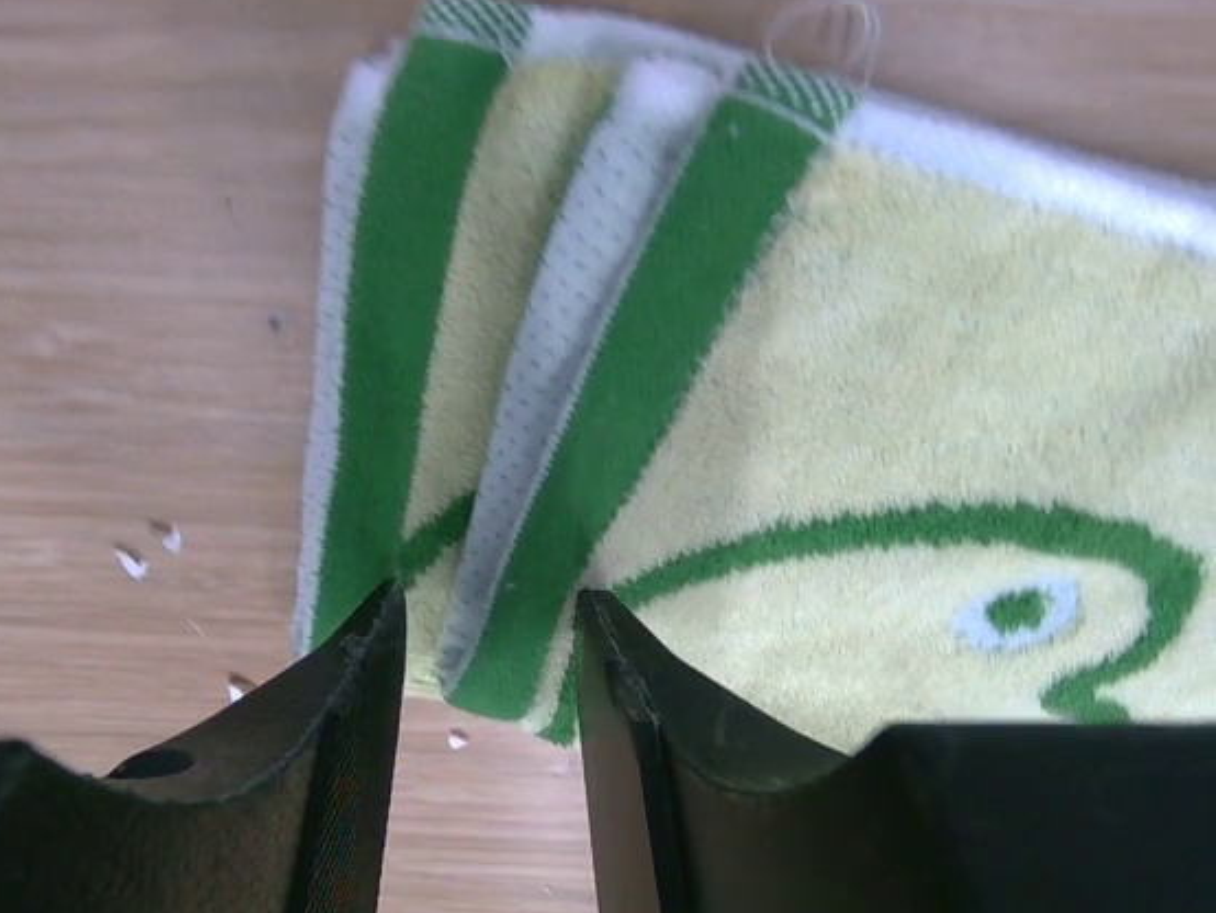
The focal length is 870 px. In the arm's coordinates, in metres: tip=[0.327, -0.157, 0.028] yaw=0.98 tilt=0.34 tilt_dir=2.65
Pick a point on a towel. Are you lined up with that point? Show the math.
Towel: pixel (881, 442)
Going straight down, the gripper lands at: (498, 579)
Error right in the image ~ 0.063 m
Error up in the image ~ 0.029 m
Image right, in the arm's axes = (cos(yaw), sin(yaw)) = (cos(0.98), sin(0.98)) = (0.557, 0.830)
Image up, in the arm's axes = (-sin(yaw), cos(yaw)) = (-0.830, 0.557)
Move = error right * image right + error up * image up = 0.063 * (0.557, 0.830) + 0.029 * (-0.830, 0.557) = (0.011, 0.068) m
Target = tip + move = (0.327, -0.157) + (0.011, 0.068) = (0.338, -0.089) m
Length of the move = sqrt(0.011**2 + 0.068**2) = 0.069 m
Lined up (within 0.02 m)? 0.069 >= 0.02, so no
